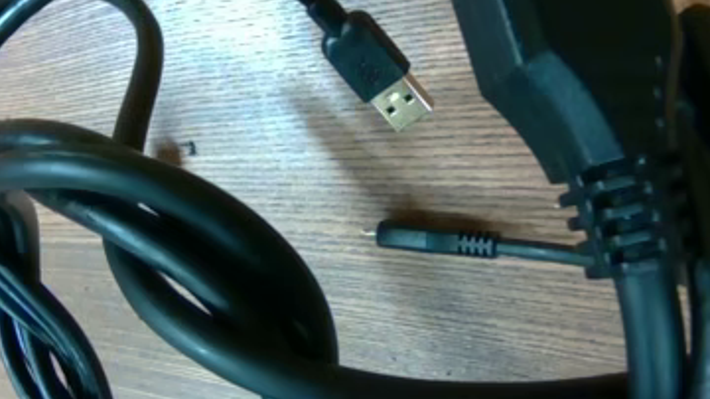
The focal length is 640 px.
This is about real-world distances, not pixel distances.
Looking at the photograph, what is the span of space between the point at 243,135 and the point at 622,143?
0.593 feet

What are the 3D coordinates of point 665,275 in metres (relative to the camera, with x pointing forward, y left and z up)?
(0.079, -0.037, -0.009)

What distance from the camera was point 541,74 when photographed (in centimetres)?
8.5

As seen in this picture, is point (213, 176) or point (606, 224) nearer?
point (606, 224)

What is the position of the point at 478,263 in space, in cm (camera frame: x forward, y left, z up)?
(21.3, -4.0, -2.1)

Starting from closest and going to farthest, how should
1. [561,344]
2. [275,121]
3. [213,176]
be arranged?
[561,344]
[275,121]
[213,176]

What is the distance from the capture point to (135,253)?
8.2cm

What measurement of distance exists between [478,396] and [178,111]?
0.21m

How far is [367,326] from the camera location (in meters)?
0.24

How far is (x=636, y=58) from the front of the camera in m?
0.09

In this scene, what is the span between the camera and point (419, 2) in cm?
20.3

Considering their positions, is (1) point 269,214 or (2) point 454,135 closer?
(2) point 454,135

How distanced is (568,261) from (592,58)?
0.12 m

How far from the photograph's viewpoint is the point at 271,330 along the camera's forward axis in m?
0.08

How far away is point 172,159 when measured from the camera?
0.871 feet

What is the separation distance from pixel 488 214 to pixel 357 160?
1.90 inches

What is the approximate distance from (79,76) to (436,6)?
6.54 inches

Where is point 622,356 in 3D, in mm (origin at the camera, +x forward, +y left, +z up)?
(198, -81, -48)

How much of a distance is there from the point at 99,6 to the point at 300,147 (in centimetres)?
10.9

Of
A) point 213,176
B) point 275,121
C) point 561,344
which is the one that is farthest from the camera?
point 213,176

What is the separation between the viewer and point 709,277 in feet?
0.26

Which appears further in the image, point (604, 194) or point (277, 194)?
point (277, 194)

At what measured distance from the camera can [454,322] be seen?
222mm
